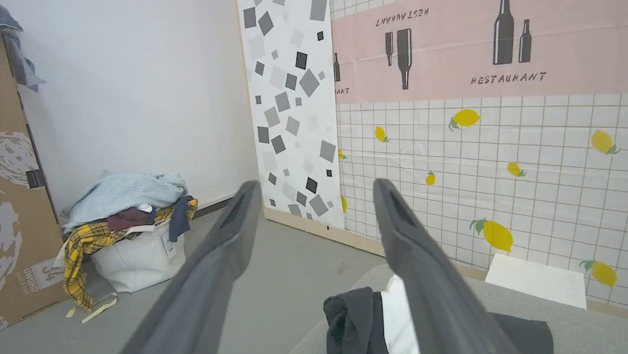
Tell me how far into the scene the spot at [564, 281] sits, measured from the camera.
Options: 303.5 cm | 78.6 cm | 154.4 cm | 40.0 cm
Answer: 78.6 cm
How much more remote from the camera is the white wall @ [141, 54] than the spot at [614, 344]?
Options: 109.8 cm | 61.7 cm | 34.7 cm
Answer: 109.8 cm
I'm wondering how far the spot at [614, 344] is from the spot at [564, 281].
Options: 27.0 cm | 56.1 cm | 241.7 cm | 116.4 cm
Answer: 56.1 cm
Would the spot at [477, 337] be farther from the viewpoint than the spot at [303, 293]?
Options: Yes | No
Answer: No
